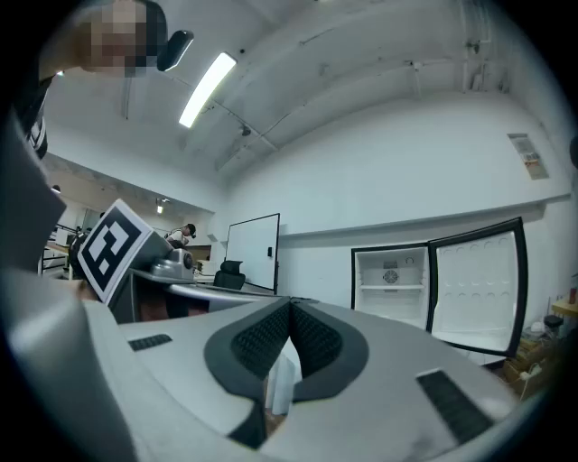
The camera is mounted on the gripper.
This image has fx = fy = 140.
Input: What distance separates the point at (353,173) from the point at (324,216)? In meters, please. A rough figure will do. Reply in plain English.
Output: The point at (353,173) and the point at (324,216) sit about 0.5 metres from each other.
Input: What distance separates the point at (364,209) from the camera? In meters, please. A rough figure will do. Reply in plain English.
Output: Measured from the camera, the point at (364,209) is 1.2 metres away.
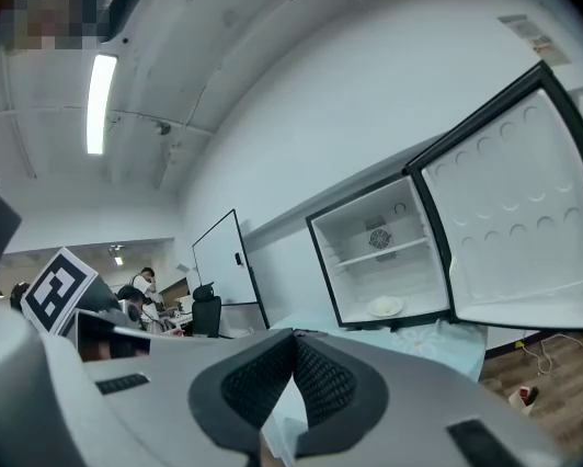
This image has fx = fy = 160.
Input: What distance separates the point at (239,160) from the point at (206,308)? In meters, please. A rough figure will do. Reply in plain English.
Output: The point at (239,160) and the point at (206,308) sit about 1.6 metres from each other.
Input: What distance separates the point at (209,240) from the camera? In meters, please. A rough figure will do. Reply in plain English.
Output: Measured from the camera, the point at (209,240) is 1.8 metres away.
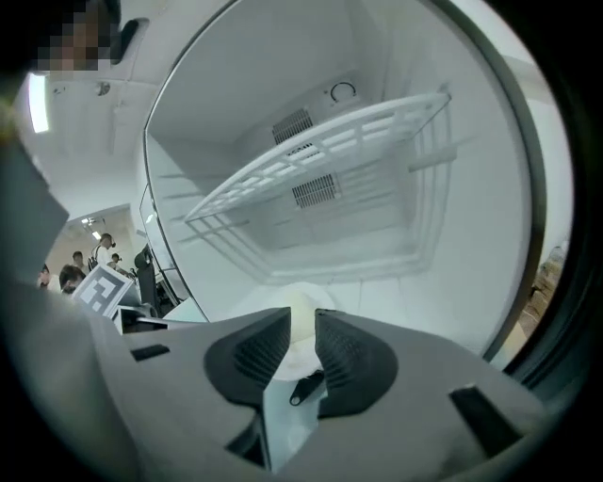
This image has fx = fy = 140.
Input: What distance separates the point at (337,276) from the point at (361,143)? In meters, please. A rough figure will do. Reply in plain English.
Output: The point at (337,276) and the point at (361,143) sit about 0.2 metres from each other.
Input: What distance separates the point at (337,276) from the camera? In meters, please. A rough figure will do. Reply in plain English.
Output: Measured from the camera, the point at (337,276) is 0.3 metres away.
